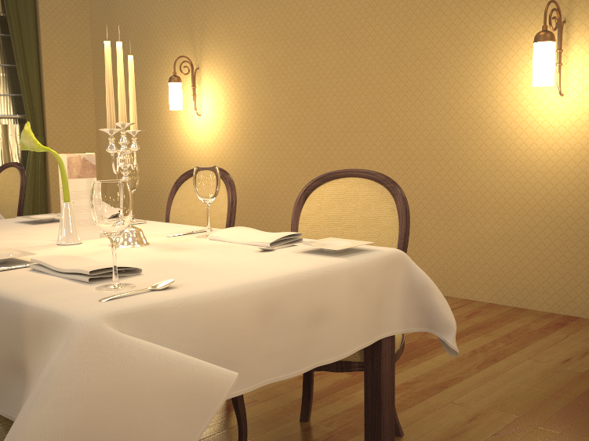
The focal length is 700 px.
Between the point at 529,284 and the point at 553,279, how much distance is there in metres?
0.15

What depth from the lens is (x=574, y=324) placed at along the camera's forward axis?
3.90 metres

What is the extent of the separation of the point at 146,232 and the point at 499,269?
8.84ft

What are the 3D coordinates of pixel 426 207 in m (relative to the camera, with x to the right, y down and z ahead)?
(0.89, -0.09, 4.69)

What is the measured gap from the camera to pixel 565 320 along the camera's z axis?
13.1 feet

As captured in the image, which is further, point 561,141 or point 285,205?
point 285,205

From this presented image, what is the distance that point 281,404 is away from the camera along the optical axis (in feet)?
9.17

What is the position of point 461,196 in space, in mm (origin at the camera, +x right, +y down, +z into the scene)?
(1079, -157, 4499)

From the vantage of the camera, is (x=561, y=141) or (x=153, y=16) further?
(x=153, y=16)

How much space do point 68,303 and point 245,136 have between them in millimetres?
4560

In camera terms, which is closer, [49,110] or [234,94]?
[234,94]

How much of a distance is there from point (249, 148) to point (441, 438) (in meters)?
3.72

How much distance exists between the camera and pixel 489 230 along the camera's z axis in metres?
4.39

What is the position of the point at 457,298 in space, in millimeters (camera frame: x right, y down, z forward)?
(1070, 515, 4563)

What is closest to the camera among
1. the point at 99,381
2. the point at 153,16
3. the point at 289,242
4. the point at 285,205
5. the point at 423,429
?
the point at 99,381

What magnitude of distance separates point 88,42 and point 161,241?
18.7ft

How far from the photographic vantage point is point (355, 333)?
70.9 inches

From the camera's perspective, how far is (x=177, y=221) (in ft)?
10.0

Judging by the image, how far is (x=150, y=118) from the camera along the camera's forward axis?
6.69 metres

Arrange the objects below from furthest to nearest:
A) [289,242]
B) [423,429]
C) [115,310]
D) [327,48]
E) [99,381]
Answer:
[327,48] > [423,429] > [289,242] > [115,310] > [99,381]

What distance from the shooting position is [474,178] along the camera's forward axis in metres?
4.43

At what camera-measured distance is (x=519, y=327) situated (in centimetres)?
385

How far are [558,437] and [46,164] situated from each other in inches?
232
